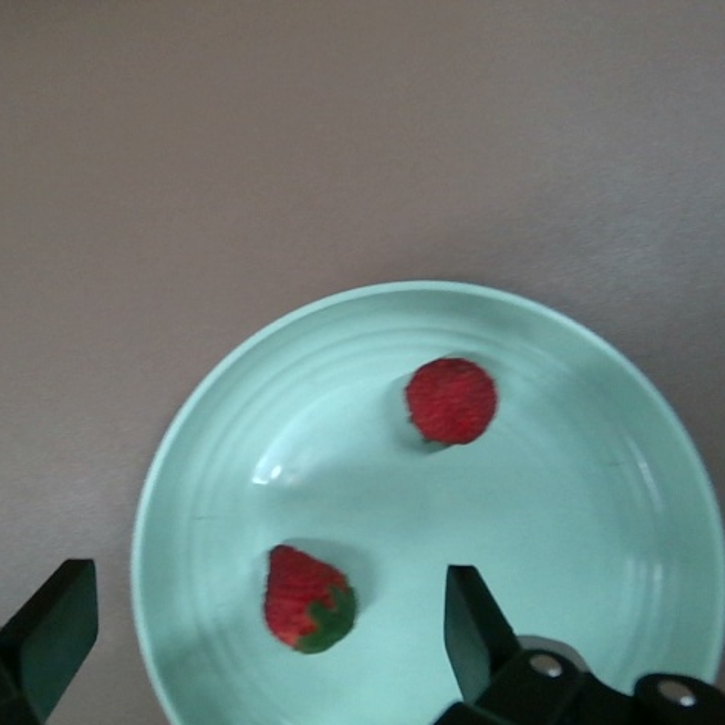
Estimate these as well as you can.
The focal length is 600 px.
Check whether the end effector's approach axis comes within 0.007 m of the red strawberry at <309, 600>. No
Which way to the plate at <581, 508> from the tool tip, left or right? Right
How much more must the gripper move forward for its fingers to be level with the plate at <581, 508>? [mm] Approximately 52 mm
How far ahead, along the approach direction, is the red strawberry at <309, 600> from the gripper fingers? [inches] Approximately 1.2 in
